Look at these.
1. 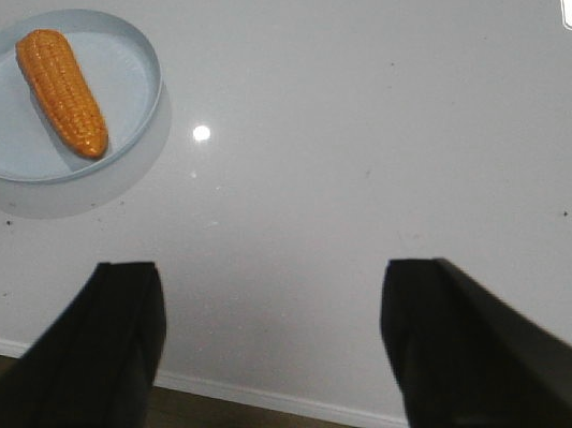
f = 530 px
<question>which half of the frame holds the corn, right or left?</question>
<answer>left</answer>
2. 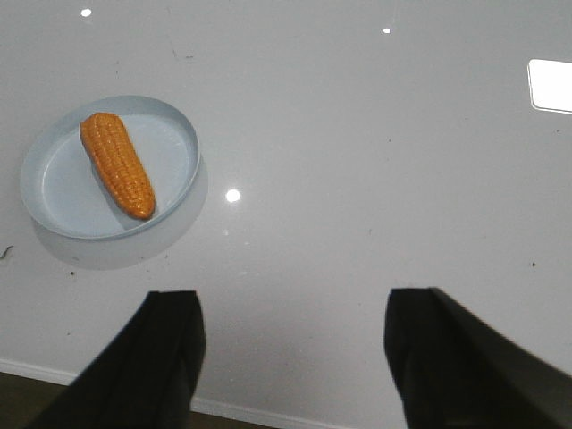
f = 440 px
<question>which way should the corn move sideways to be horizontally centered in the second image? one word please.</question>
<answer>right</answer>
